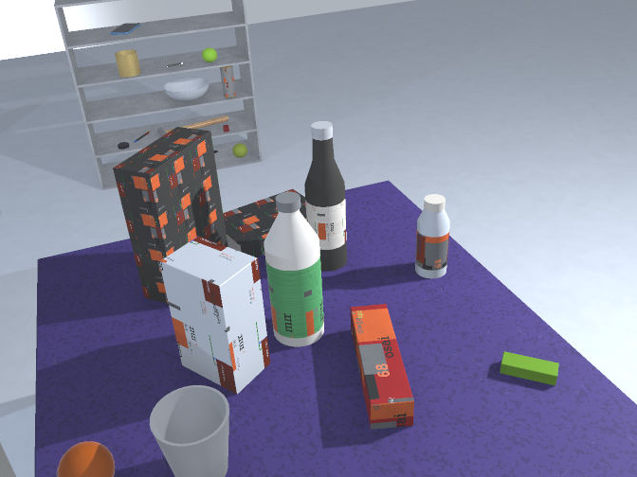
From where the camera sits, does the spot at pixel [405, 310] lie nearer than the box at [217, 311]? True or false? False
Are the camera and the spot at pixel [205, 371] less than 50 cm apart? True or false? False
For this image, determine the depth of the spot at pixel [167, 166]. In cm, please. Approximately 83.5 cm
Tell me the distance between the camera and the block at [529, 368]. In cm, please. Approximately 75.6 cm
